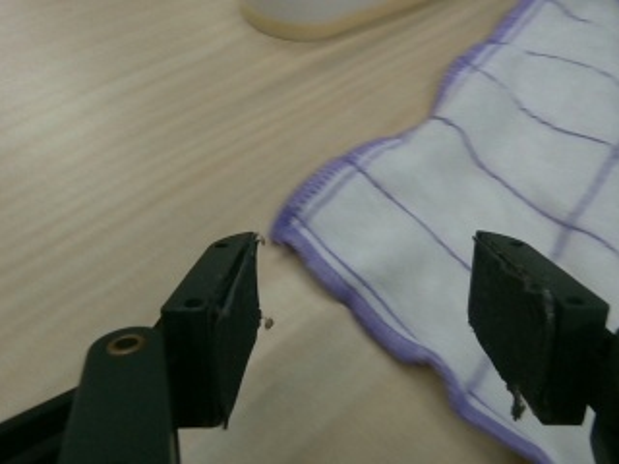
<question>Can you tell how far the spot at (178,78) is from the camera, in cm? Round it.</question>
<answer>About 20 cm.</answer>
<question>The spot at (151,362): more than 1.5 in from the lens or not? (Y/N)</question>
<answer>Y.</answer>
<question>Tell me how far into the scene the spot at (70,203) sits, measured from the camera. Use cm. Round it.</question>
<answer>About 16 cm.</answer>
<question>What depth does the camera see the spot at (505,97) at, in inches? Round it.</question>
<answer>About 8 in.</answer>
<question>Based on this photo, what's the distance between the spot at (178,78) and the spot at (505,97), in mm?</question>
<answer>About 158 mm.</answer>
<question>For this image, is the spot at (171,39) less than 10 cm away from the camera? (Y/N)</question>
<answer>N.</answer>
